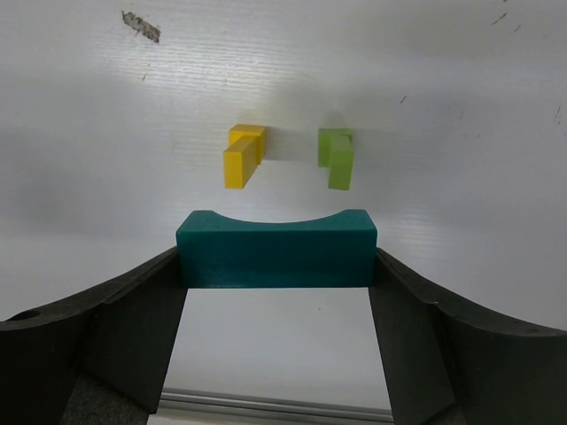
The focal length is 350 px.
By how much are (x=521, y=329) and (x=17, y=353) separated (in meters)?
0.087

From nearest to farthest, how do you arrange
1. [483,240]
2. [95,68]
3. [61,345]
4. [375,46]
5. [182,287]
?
[61,345]
[182,287]
[375,46]
[95,68]
[483,240]

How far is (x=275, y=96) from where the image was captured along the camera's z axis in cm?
27.1

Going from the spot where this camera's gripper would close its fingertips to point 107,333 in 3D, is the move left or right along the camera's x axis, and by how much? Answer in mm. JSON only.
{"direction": "left", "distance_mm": 38}

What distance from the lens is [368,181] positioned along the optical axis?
292 mm

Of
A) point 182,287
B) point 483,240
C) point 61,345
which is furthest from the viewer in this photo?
point 483,240

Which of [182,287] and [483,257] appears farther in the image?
[483,257]

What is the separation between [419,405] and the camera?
0.087 m

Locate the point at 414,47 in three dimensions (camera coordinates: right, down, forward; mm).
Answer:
(89, -118, 250)

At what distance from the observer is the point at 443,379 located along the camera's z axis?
73 mm

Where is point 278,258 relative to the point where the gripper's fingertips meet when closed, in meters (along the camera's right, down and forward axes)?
(0.001, -0.001, -0.017)

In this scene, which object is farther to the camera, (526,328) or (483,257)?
(483,257)

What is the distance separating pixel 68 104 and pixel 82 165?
52 millimetres

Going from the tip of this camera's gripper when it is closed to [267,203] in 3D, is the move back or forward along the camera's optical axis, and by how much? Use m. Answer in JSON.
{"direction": "forward", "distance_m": 0.157}

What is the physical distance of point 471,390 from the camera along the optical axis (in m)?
0.063

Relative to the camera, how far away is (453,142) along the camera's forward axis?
274mm

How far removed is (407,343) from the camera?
0.096m

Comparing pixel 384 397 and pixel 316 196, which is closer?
pixel 316 196

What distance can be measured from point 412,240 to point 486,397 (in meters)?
0.260

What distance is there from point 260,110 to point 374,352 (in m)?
0.270

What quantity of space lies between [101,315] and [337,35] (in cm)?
24.1

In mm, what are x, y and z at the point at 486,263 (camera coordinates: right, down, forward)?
(178, 49, 314)

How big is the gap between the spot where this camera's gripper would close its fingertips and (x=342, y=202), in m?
0.162

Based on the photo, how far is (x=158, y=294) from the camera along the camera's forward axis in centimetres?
11.2

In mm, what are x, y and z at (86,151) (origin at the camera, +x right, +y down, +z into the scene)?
(-179, -51, 300)

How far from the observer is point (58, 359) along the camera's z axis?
0.065 meters

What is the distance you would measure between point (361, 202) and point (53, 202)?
0.284m
